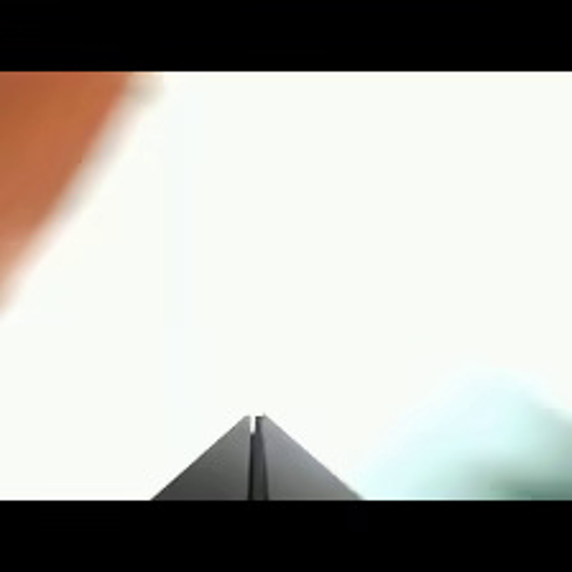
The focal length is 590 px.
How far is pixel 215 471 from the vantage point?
147 mm

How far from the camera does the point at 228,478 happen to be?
145 millimetres

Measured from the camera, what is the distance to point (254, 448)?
0.173m

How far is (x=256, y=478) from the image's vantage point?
180 millimetres

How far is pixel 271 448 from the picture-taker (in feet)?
0.538
